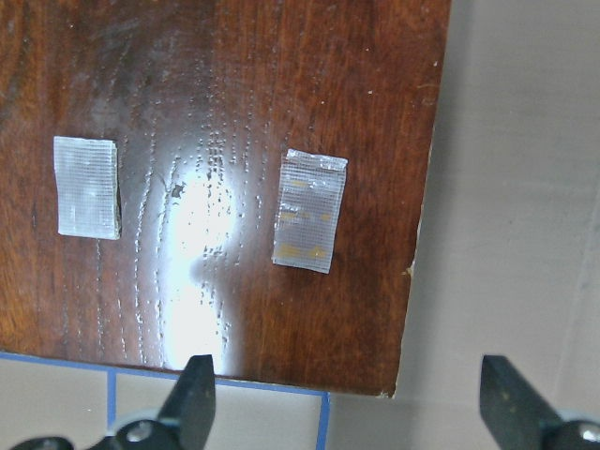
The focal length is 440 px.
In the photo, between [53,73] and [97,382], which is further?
[97,382]

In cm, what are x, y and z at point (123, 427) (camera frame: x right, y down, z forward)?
(-4.2, 4.7, 10.0)

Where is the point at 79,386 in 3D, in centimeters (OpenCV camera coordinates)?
(-25.4, 18.1, 48.6)

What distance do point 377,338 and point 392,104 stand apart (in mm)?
125

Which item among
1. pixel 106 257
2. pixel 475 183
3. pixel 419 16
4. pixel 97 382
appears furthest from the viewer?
pixel 97 382

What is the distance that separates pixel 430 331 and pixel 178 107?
342 millimetres

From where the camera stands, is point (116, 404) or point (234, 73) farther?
point (116, 404)

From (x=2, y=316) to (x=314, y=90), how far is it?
21.7 cm

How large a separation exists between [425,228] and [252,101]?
0.858ft

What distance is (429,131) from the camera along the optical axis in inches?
8.70

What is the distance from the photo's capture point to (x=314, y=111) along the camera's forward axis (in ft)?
0.730

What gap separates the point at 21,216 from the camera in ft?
0.784

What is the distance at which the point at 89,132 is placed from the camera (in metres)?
0.230

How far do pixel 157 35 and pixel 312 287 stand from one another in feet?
0.500

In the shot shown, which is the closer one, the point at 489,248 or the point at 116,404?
the point at 489,248

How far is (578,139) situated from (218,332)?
0.369 metres

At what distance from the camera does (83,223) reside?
235 mm

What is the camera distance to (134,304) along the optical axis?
246 millimetres

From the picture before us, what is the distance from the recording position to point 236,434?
1.601 feet

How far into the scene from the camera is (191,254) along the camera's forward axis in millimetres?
240

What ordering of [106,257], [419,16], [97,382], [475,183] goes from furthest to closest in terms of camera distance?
[97,382] → [475,183] → [106,257] → [419,16]

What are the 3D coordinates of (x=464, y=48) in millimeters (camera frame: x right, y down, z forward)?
(142, -160, 398)

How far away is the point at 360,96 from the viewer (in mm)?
220
